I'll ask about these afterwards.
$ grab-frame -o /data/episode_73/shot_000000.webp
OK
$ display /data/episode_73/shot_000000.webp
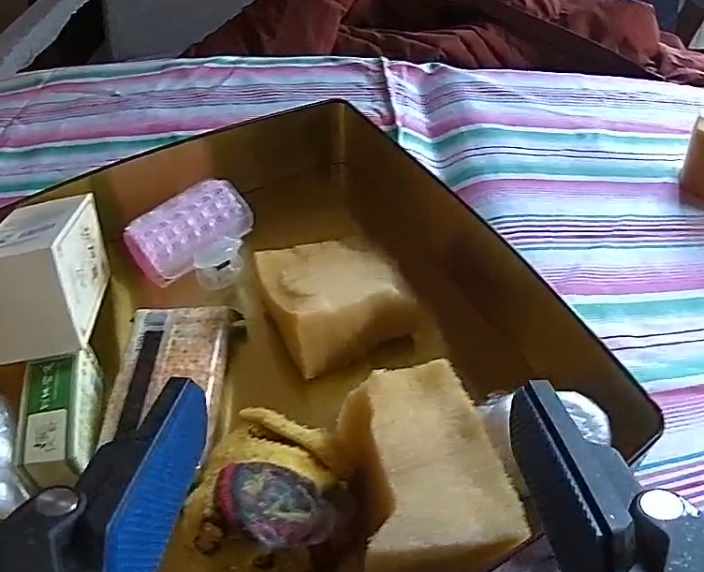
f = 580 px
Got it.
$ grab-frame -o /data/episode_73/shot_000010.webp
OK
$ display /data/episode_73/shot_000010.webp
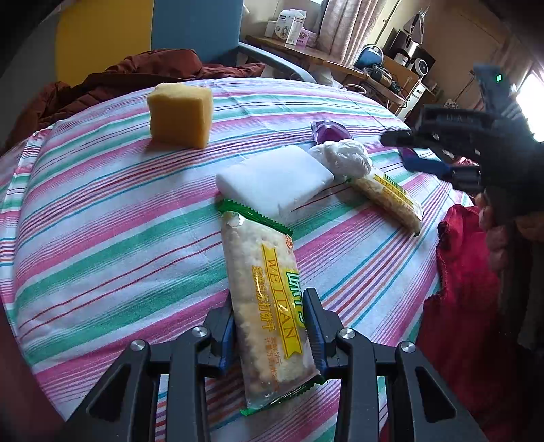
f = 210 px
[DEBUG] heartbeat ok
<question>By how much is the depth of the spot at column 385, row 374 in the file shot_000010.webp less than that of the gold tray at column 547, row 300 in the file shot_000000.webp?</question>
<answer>0.180 meters</answer>
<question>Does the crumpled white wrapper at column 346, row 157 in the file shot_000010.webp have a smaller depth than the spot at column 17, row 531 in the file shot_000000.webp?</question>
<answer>No</answer>
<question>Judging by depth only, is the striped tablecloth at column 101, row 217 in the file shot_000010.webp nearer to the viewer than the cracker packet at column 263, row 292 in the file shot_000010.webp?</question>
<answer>No</answer>
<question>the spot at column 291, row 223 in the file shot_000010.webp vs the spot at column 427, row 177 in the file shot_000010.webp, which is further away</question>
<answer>The spot at column 427, row 177 in the file shot_000010.webp</answer>
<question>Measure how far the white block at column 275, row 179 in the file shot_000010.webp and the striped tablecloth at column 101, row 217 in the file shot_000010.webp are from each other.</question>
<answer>0.141 meters</answer>
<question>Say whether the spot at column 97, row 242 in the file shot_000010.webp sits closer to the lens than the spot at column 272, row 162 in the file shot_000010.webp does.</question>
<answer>Yes</answer>
